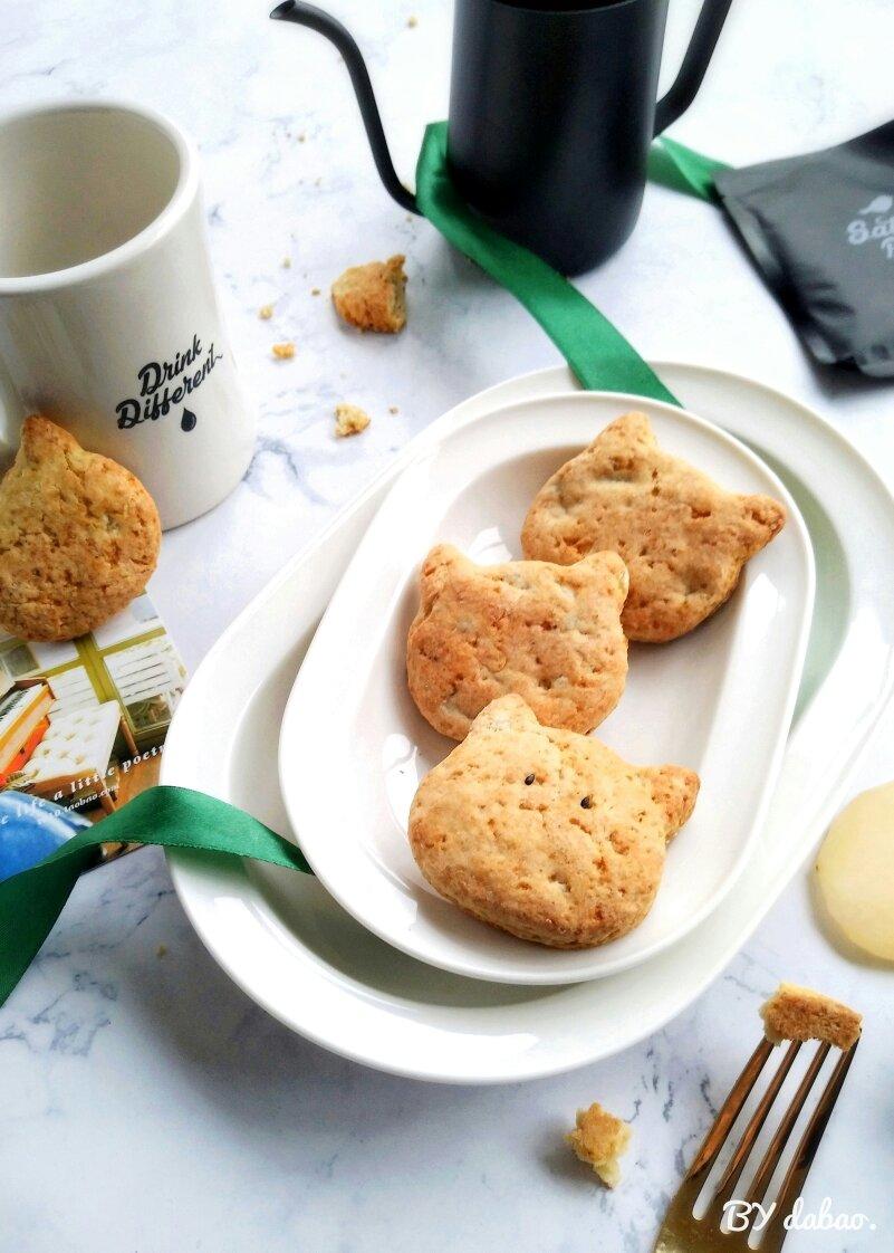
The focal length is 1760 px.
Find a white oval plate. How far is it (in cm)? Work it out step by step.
Position in the image: (650, 723)
Endpoints: (319, 879), (780, 482)
Span in pixels = √((780 - 319)² + (879 - 482)²) = 608 px
True span ≈ 15.3 cm
Distance = focal length × true span / span in pixels = 1760 × 15.3 / 608 = 44.3 cm
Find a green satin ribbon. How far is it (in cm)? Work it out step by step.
Position in the image: (684, 170)
Endpoints: (650, 152), (719, 197)
Span in pixels = √((719 - 650)² + (197 - 152)²) = 82 px
True span ≈ 2.8 cm
Distance = focal length × true span / span in pixels = 1760 × 2.8 / 82 = 60.1 cm
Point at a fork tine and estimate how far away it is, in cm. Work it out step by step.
Position in the image: (750, 1134)
Endpoints: (710, 1217), (797, 1041)
Span in pixels = √((797 - 710)² + (1217 - 1041)²) = 196 px
True span ≈ 4.4 cm
Distance = focal length × true span / span in pixels = 1760 × 4.4 / 196 = 39.5 cm
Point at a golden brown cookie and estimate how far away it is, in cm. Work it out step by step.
Position in the image: (547, 829)
Endpoints: (414, 801), (663, 855)
Span in pixels = √((663 - 414)² + (855 - 801)²) = 255 px
True span ≈ 5.8 cm
Distance = focal length × true span / span in pixels = 1760 × 5.8 / 255 = 40.0 cm
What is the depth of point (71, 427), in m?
0.462
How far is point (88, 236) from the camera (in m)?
0.493
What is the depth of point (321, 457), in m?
0.537
